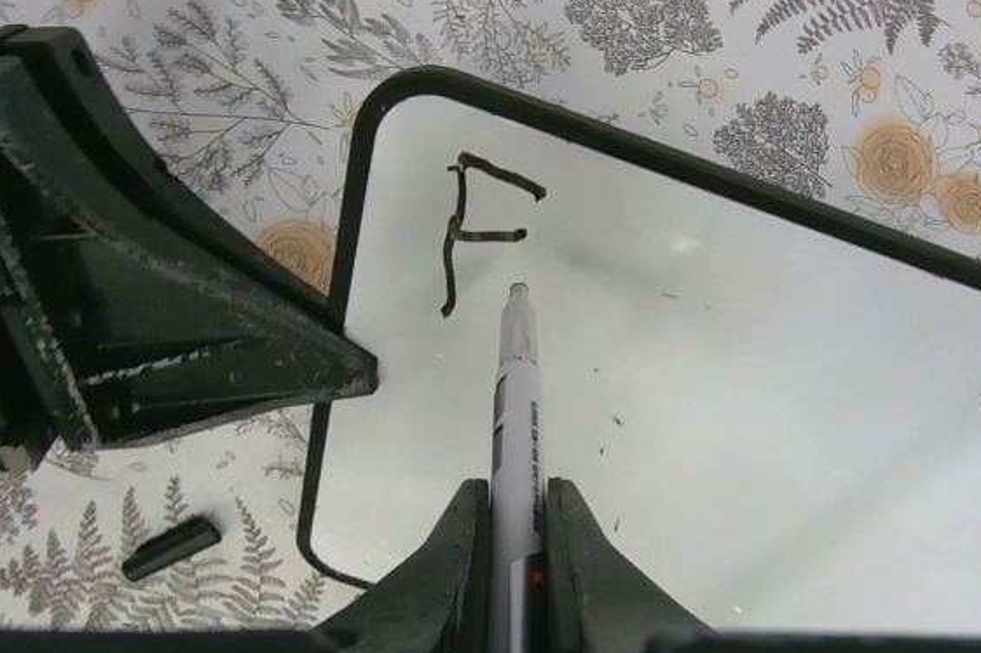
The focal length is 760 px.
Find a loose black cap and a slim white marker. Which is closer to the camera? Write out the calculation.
Loose black cap: at (171, 547), depth ≈ 32.4 cm
Slim white marker: at (515, 416), depth ≈ 14.6 cm
Depths: 14.6 < 32.4
Closer: slim white marker
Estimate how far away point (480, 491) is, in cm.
13.2
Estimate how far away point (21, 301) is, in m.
0.182
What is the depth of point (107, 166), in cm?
19.7
